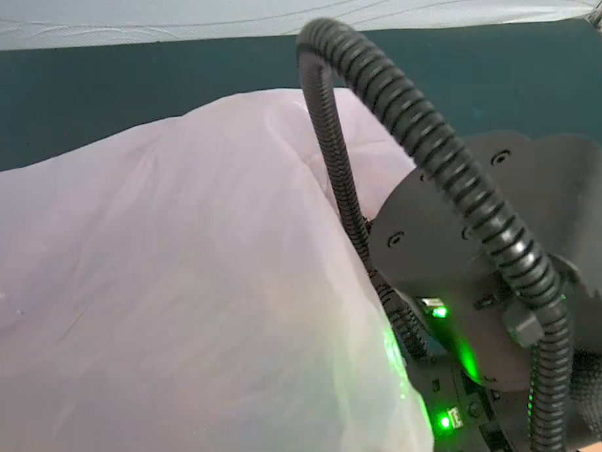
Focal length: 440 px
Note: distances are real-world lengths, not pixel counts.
For the log: distance between the spot at pixel (x=134, y=64) and the spot at pixel (x=595, y=42)?
about 0.625 metres
Now find how far the spot at pixel (x=166, y=3) is from the spot at pixel (x=507, y=8).
about 0.430 metres
From this vantage point, how far off is the spot at pixel (x=125, y=30)?
about 0.498 metres
how far the spot at pixel (x=125, y=30) from the spot at pixel (x=487, y=281)
about 0.477 metres
